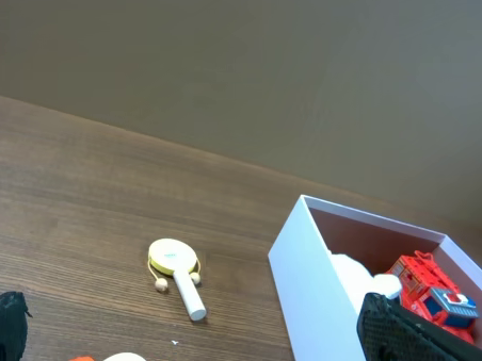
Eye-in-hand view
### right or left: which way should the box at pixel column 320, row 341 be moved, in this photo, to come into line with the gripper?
Left.

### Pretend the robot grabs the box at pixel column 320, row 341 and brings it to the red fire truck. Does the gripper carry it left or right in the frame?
Right.

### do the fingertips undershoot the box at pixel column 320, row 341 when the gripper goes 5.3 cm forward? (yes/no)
Yes.

